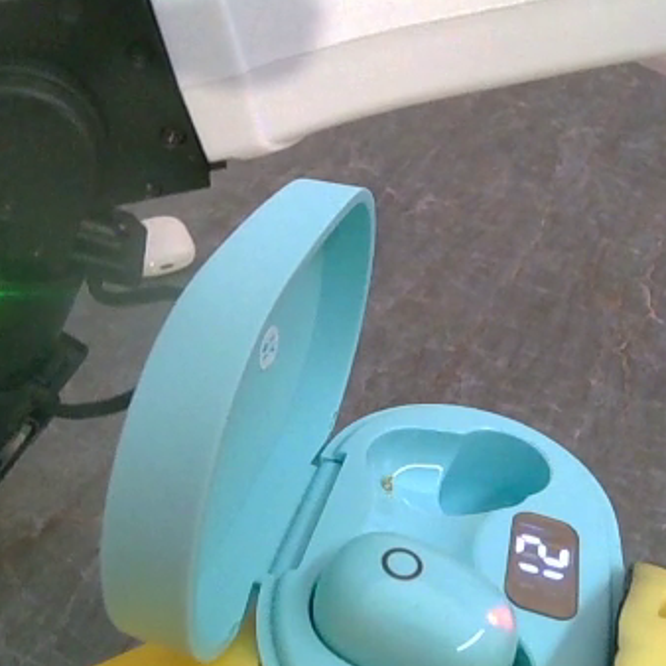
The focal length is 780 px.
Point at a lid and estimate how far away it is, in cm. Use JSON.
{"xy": [225, 389], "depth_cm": 5.9}
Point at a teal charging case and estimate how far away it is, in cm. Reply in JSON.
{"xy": [239, 493], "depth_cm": 8.4}
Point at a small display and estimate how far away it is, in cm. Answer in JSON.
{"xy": [540, 582], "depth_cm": 8.6}
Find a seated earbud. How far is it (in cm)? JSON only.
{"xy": [414, 617], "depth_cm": 7.2}
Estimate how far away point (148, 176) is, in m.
0.202
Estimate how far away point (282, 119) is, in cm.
20.2
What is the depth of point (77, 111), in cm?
17.8
